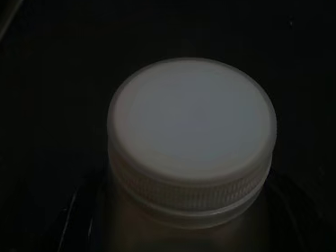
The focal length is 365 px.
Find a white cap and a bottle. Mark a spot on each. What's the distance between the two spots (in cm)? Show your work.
White cap: at (189, 129), depth ≈ 7.1 cm
Bottle: at (184, 188), depth ≈ 6.3 cm
Gap across the image ≈ 1.0 cm
Depth gap = 7.1 - 6.3 = 0.8 cm
Straight-line distance = √(gap across the image² + depth gap²) = √(1.0² + 0.8²) = 1.3 cm
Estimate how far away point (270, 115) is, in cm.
7.7
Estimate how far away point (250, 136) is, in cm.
7.0
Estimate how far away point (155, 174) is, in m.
0.064
